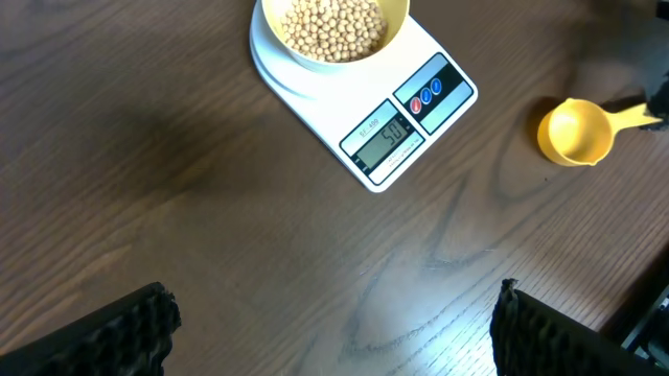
Wrist camera up/down from the tool axis toward the bowl seen at <397, 26>: Up
nearest to tool tip (the scoop seen at <574, 130> vs the scale seen at <315, 104>): The scale
the bowl seen at <397, 26> approach-axis distance ahead of gripper: 9 in
the bowl seen at <397, 26> horizontal side vs hand: Right
